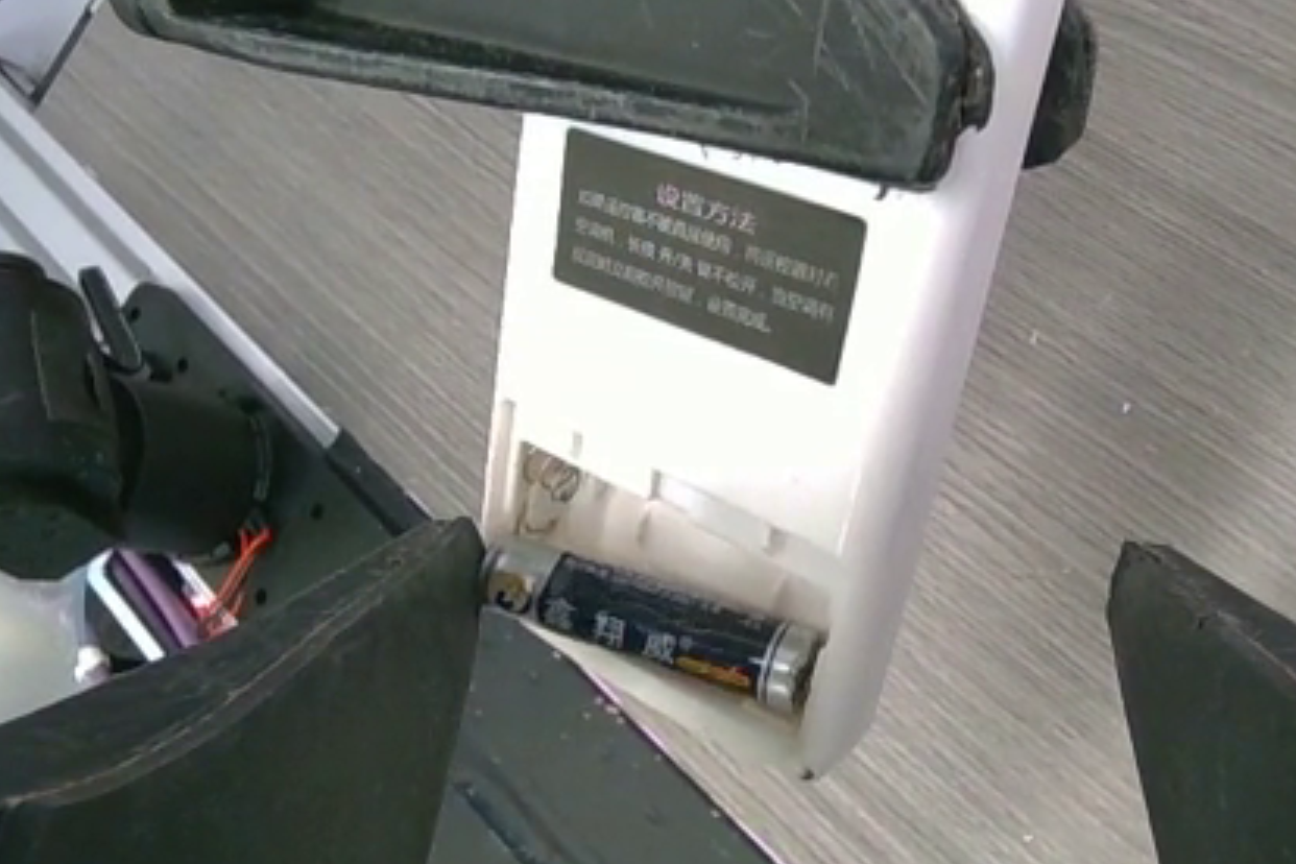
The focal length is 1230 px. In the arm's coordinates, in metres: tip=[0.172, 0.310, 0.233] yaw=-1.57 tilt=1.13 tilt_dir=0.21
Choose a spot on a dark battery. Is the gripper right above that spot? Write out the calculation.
Dark battery: at (627, 612)
Going straight down, the gripper lands at: (792, 562)
Offset right in the image: about -0.013 m
Offset up in the image: about -0.007 m
Image right, in the arm's axes = (cos(yaw), sin(yaw)) = (cos(-1.57), sin(-1.57)) = (0.001, -1.000)
Image up, in the arm's axes = (-sin(yaw), cos(yaw)) = (1.000, 0.001)
Move = offset right * image right + offset up * image up = -0.013 * (0.001, -1.000) + (-0.007) * (1.000, 0.001) = (-0.007, 0.013) m
New position = tip + move = (0.172, 0.310) + (-0.007, 0.013) = (0.165, 0.323) m
Distance to move = sqrt((-0.007)^2 + 0.013^2) = 0.015 m
Lined up (within 0.02 m)? 0.015 < 0.02, so yes
